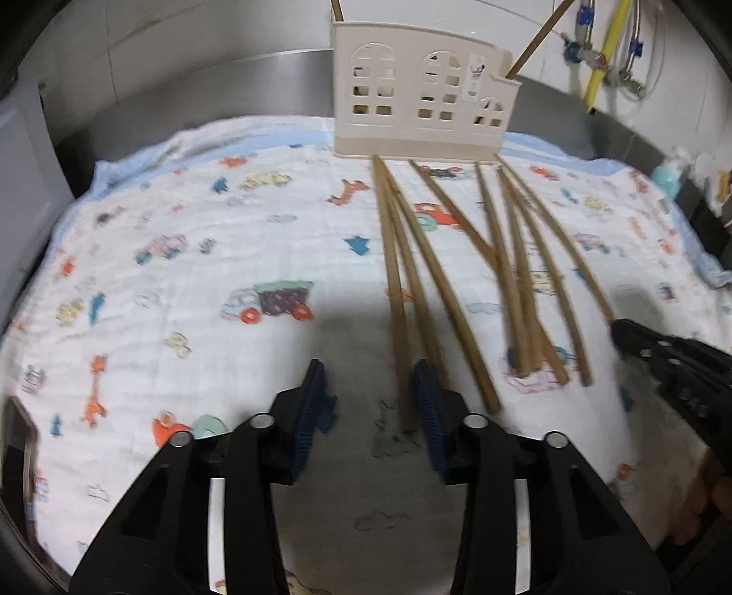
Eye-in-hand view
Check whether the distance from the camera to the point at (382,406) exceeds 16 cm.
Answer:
no
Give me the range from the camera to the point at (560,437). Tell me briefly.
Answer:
Somewhere near 6.1 cm.
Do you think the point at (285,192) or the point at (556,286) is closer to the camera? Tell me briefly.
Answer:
The point at (556,286), it seems.
